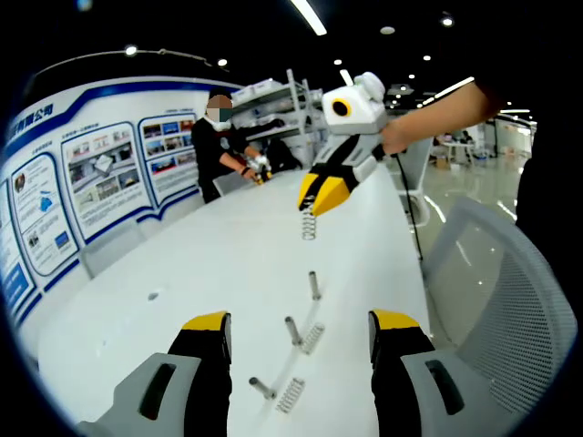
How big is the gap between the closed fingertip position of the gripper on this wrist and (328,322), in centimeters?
19.0

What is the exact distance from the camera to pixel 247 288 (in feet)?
1.267

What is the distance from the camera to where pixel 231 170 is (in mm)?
1570

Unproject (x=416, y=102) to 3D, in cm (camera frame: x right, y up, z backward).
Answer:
(374.1, 377.2, -428.2)

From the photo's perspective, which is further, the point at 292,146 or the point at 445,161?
the point at 445,161

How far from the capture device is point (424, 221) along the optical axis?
1.002m

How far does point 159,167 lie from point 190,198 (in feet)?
2.075

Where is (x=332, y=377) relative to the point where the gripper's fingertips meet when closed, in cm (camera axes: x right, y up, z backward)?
(4.2, -13.7, -6.9)

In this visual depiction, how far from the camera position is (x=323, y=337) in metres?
0.249

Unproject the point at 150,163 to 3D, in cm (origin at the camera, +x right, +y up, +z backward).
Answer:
(-170.2, 70.1, -170.8)

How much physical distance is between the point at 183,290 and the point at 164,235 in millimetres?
601

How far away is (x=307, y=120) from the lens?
244.5cm

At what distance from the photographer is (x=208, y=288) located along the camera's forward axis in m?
0.402

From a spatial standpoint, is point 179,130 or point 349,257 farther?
point 179,130

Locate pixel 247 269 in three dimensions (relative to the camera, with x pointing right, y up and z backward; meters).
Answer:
(-0.120, -0.112, -0.454)

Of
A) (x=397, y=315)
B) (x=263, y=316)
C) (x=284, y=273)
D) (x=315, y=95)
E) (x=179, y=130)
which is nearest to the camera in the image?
(x=397, y=315)

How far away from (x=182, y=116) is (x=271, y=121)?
4.106 ft

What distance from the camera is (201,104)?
2253 millimetres

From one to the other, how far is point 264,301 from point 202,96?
312.9 cm

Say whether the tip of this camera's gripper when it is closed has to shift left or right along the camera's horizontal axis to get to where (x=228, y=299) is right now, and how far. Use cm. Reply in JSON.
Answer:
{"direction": "left", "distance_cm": 14.3}

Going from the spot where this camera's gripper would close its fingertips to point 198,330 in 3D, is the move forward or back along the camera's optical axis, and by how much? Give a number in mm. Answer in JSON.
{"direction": "back", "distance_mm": 36}

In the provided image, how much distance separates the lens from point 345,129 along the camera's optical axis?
234mm

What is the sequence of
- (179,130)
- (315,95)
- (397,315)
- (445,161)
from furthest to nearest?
(445,161), (315,95), (179,130), (397,315)

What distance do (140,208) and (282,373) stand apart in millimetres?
2276

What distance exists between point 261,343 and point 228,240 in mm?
430

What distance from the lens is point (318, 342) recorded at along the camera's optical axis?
0.242 meters
